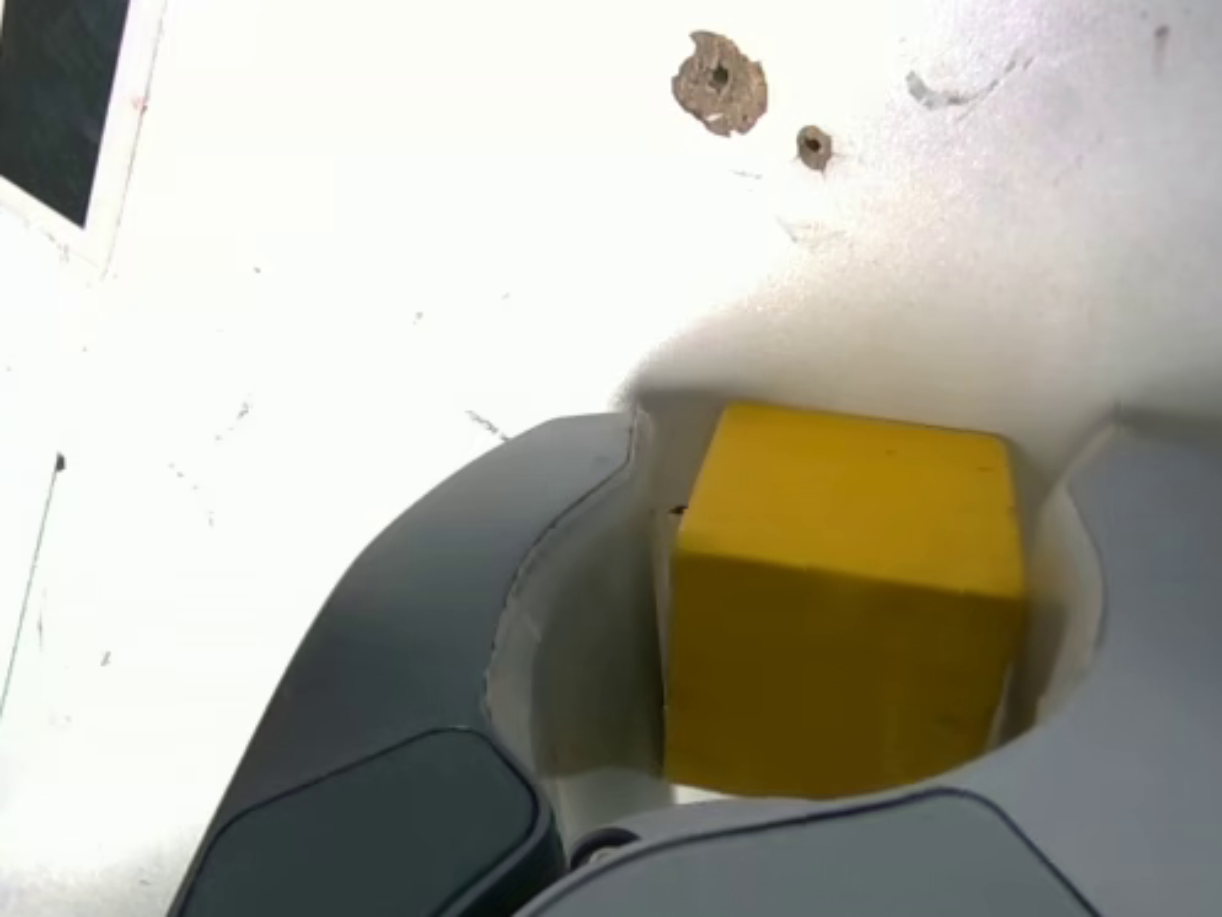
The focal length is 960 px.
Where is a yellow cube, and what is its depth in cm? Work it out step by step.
Location: (844, 606)
Opposite edges: (669, 594), (1027, 618)
Size in the image = √((1027 - 669)² + (618 - 594)²) = 359 px
Physical size ≈ 4.1 cm
Distance = focal length × physical size / size in the image = 960 × 4.1 / 359 = 11.0 cm
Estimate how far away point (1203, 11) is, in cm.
10.5
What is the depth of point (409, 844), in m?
0.068
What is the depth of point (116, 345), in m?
0.168
